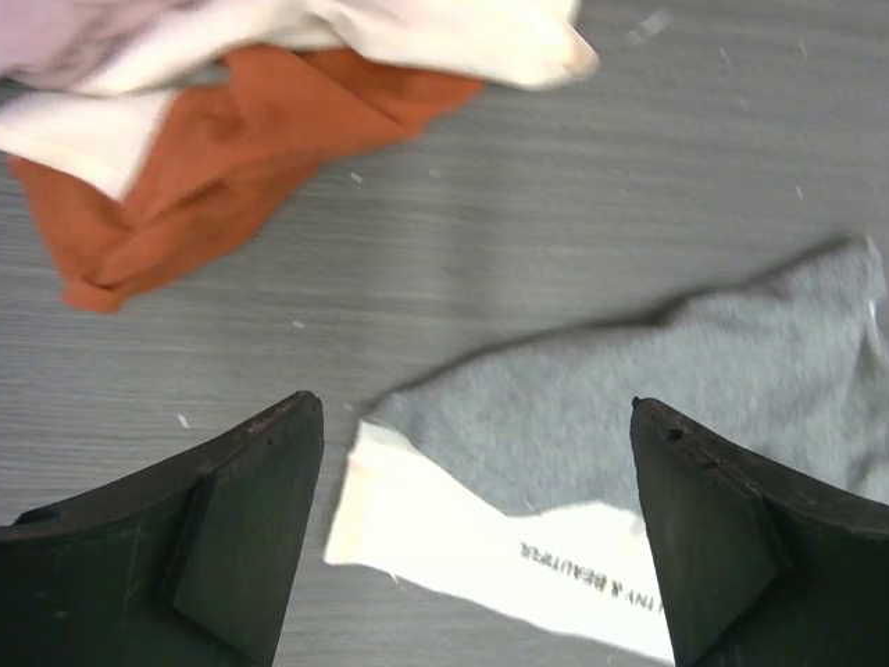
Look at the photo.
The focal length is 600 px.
1. How much do the fingers need to go left or right to get in line with the cloth at column 249, row 135 in centimeters?
8.8cm to the left
2. Distance from the jaw tips to the cloth at column 249, row 135 along the approach axis in centimeters?
12.4cm
